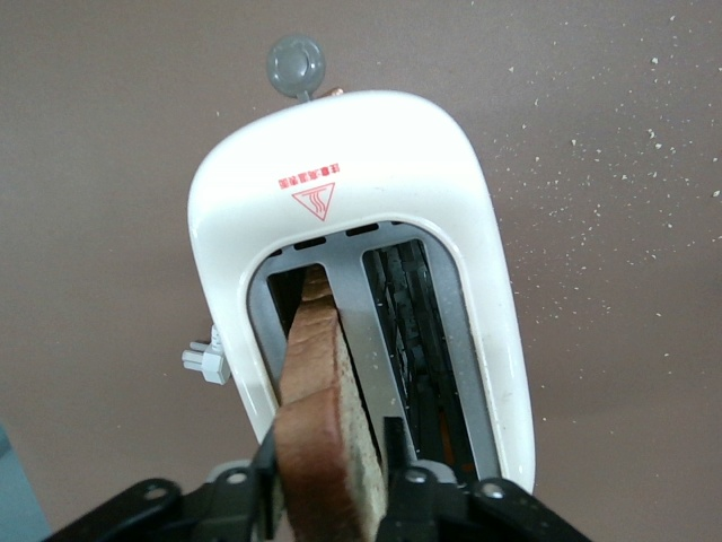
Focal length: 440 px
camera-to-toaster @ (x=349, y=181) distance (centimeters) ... 16.4
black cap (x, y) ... no black cap in this image
